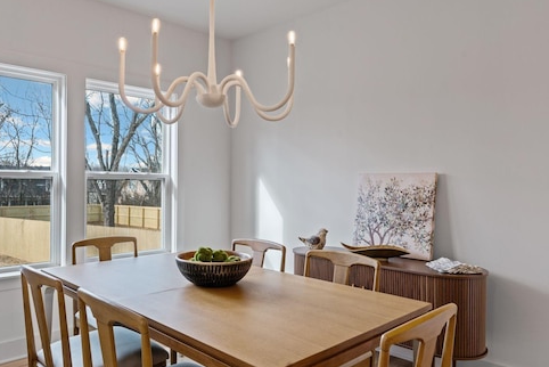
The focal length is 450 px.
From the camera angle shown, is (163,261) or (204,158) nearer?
(163,261)

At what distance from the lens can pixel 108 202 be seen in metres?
3.83

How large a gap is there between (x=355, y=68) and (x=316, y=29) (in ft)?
1.91

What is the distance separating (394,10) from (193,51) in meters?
1.93

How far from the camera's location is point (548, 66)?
9.31ft

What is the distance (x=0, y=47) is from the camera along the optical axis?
120 inches

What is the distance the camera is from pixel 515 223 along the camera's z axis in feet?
9.70

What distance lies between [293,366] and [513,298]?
7.24ft

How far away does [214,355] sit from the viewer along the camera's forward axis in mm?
1408

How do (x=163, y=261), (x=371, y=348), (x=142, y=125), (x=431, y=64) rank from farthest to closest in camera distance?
(x=142, y=125), (x=431, y=64), (x=163, y=261), (x=371, y=348)

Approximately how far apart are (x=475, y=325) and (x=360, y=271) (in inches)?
29.2

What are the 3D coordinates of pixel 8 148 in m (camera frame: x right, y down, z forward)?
(-2.01, -0.26, 3.22)

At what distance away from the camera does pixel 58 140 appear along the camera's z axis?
347 cm

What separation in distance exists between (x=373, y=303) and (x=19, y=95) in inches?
117

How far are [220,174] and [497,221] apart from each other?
259 centimetres

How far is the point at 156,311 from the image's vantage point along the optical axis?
176 centimetres

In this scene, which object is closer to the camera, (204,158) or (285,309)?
(285,309)

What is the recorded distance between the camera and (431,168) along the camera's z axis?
3294 millimetres

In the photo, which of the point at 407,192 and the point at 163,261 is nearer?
the point at 163,261

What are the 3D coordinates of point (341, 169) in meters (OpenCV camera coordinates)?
(0.55, -0.12, 3.79)

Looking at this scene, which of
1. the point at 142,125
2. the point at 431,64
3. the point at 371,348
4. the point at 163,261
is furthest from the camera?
the point at 142,125

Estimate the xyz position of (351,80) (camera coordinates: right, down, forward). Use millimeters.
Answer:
(630, -854, 3730)

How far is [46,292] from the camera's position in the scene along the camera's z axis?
238 centimetres
